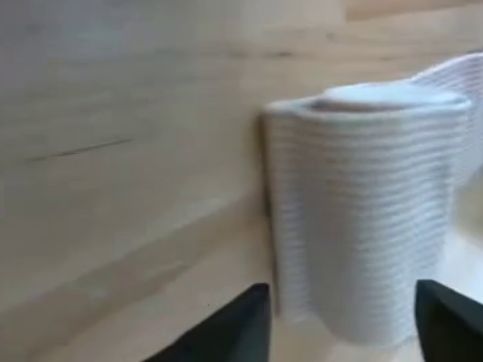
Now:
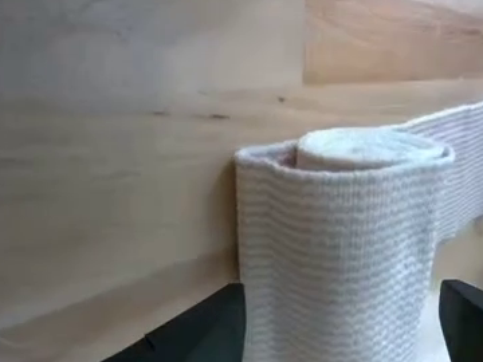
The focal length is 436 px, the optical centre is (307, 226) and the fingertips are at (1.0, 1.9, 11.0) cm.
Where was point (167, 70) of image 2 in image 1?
[235, 15]
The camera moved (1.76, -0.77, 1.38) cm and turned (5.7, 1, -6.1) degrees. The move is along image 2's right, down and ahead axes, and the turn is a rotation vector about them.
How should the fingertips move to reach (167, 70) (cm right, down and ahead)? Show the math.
Same point in image 1: (235, 15)
Lens distortion: small
With the camera's turn undone = (235, 15) rotated by (-5.7, -1, 6.1) degrees = (250, 59)
Parallax in x = 250 - 167 = 83 px
Pixels from centre = 250 - 307 = -57 px
Depth = (focal length * move right - pixels from centre * move ahead) / parallax = (436 * 1.76 - (-57) * 1.38) / 83 = (767.36 - (-78.66)) / 83 = 846.02 / 83 = 10.2 cm
Right of the camera = (x - centre x) * depth / focal length = (167 - 307) * 10.2 / 436 = -3.3 cm
Down from the camera = (y - centre y) * depth / focal length = (70 - 226) * 10.2 / 436 = -3.6 cm
From the fingertips = (right, down, depth) - fingertips = (-3.3, -3.6, 10.2) - (1.0, 1.9, 11.0) = (-4.3, -5.5, -0.8) cm
Between the fingers? no
